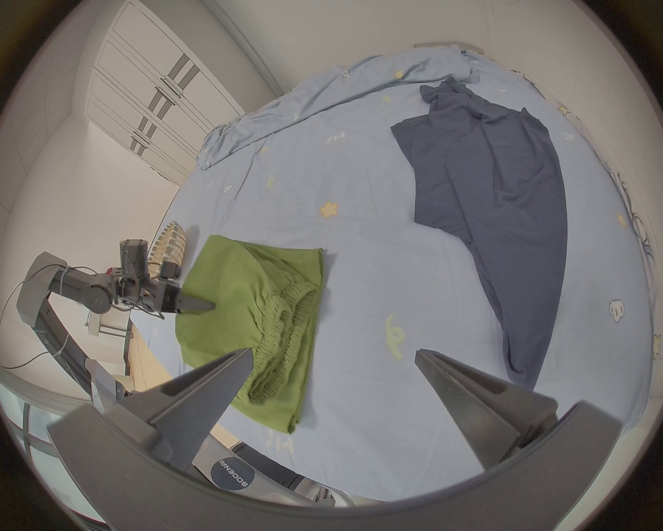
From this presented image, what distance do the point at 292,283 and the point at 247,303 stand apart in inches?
3.06

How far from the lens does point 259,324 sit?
0.775 ft

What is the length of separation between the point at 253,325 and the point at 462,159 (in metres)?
0.423

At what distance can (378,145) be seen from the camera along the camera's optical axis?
0.328 meters

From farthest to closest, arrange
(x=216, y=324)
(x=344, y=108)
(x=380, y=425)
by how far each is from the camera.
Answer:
(x=344, y=108) → (x=216, y=324) → (x=380, y=425)

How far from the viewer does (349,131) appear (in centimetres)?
38.7

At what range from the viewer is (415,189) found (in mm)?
256

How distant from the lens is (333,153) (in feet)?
1.222

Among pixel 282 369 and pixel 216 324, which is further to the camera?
pixel 216 324

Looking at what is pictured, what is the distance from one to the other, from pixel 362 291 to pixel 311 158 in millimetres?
351

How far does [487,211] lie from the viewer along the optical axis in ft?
0.608

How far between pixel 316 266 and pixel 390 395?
19.4cm

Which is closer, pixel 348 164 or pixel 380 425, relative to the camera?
pixel 380 425

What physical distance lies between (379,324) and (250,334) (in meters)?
0.181

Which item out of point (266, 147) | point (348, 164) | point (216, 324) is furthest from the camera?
point (266, 147)

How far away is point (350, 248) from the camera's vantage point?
0.267 metres

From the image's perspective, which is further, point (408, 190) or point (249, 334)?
point (408, 190)

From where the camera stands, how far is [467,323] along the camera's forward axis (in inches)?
6.64

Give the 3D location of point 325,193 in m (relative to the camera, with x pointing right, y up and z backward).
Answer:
(-0.010, 0.139, -0.332)

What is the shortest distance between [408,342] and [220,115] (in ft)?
5.559

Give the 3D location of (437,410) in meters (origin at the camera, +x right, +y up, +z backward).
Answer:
(0.119, -0.161, -0.147)

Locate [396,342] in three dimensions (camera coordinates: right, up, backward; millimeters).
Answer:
(78, -91, -195)

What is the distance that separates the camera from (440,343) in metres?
0.175
